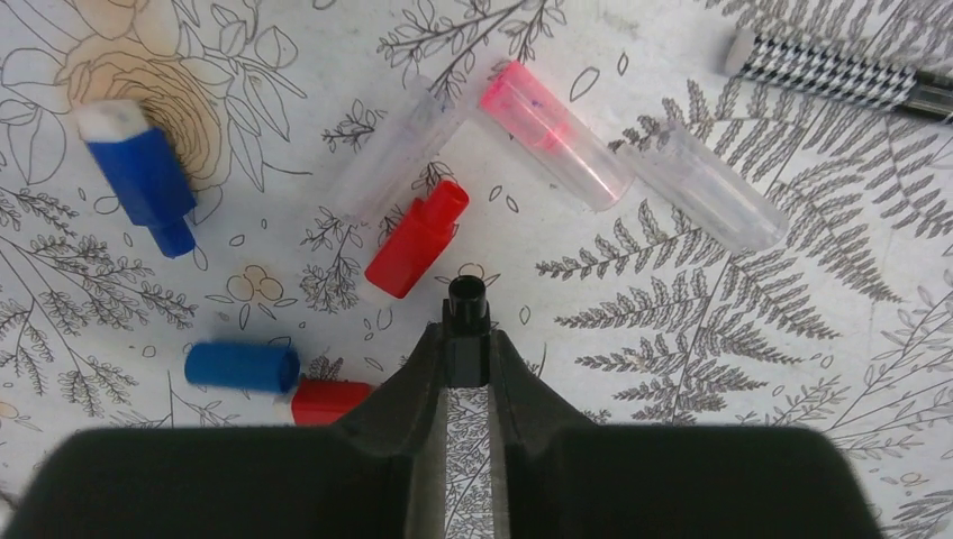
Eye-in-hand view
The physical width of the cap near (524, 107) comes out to 1.3 cm.
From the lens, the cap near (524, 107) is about 10.8 cm away.
